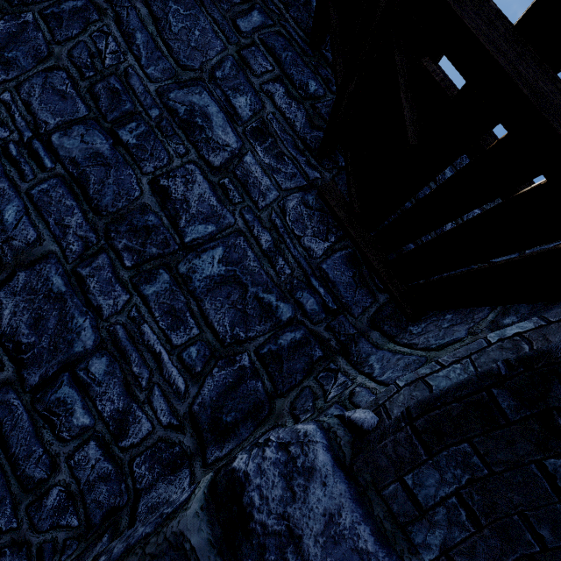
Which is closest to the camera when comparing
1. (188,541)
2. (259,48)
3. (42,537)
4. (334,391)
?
(188,541)

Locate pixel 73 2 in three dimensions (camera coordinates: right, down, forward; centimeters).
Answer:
(-248, -334, 336)

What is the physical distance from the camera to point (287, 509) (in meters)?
1.17

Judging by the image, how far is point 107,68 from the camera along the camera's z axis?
10.6ft

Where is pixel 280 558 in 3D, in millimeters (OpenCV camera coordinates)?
(-2, 1134, 1143)

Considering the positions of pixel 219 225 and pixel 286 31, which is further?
pixel 286 31

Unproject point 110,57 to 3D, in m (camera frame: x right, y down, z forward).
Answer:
(-1.98, -2.60, 3.27)

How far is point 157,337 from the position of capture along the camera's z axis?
2797mm

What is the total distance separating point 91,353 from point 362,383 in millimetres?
2531

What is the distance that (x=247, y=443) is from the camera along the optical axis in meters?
2.34

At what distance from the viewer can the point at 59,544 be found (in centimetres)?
238

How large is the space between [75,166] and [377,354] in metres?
3.62

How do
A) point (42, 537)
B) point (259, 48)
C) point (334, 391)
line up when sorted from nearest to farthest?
point (334, 391) → point (42, 537) → point (259, 48)

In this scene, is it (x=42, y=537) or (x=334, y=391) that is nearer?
(x=334, y=391)

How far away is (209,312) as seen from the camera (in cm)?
287

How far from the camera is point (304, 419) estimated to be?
207 centimetres

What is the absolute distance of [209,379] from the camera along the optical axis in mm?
2764

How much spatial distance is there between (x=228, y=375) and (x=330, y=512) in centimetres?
176

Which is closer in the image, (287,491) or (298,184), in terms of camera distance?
(287,491)

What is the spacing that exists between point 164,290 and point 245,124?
210 centimetres

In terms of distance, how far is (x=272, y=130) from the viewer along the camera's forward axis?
3.26 m

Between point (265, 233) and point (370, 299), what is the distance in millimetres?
1330

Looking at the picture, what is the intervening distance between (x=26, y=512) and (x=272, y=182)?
387 cm
